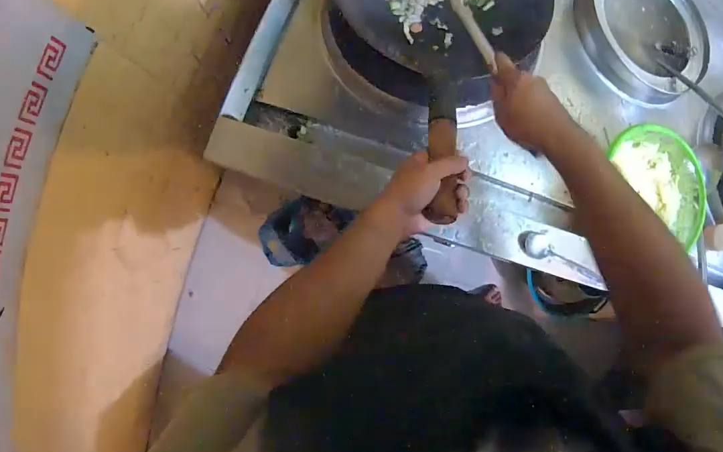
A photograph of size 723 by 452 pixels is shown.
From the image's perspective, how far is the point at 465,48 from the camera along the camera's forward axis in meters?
0.630

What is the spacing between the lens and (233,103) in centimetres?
63.9

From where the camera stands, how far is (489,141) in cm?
67.3

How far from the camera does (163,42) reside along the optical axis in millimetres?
730

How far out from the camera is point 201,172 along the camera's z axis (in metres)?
1.150

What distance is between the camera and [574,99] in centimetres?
65.7

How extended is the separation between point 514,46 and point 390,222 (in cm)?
37.4

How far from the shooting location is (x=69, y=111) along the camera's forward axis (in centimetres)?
53.5

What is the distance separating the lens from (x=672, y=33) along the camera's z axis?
0.617m

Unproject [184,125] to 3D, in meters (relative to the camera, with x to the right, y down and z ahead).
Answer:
(-0.437, -0.240, 0.933)

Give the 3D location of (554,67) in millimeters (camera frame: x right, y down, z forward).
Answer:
(359, -298, 679)

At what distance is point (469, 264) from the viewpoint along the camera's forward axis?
1.397 meters

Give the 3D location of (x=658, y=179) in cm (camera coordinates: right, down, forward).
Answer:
(50.8, -7.5, 57.9)
